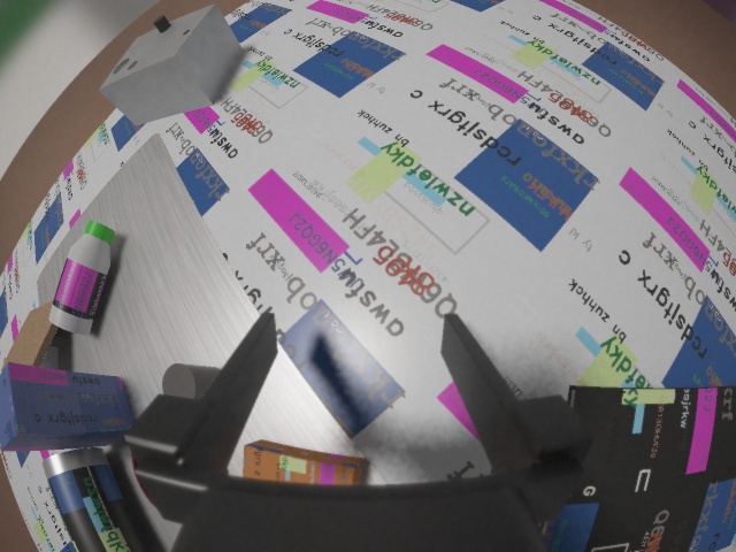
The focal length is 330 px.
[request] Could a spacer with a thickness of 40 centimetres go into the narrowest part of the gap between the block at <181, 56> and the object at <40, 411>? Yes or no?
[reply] no
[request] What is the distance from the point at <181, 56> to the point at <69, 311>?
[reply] 25 centimetres
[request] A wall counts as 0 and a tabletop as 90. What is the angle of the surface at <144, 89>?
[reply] 0°
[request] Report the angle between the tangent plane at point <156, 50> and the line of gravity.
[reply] 90°
